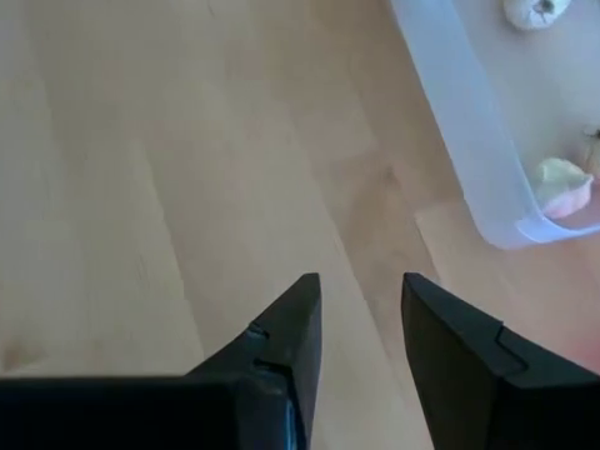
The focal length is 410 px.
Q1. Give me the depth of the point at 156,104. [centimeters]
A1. 25.9

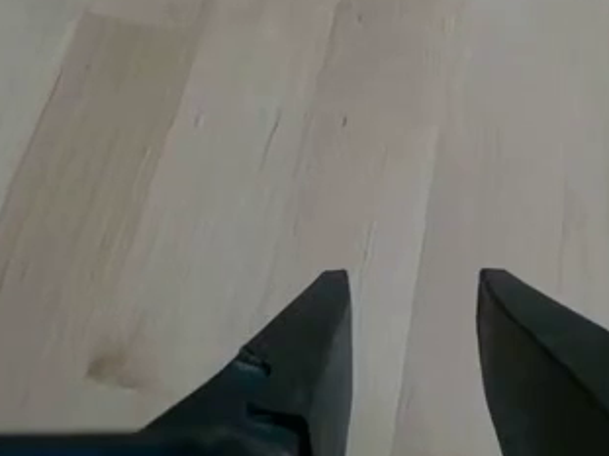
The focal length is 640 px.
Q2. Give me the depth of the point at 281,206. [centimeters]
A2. 21.5

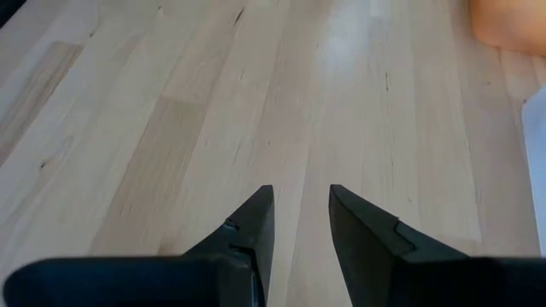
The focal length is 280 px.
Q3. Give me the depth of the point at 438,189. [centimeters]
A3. 22.5

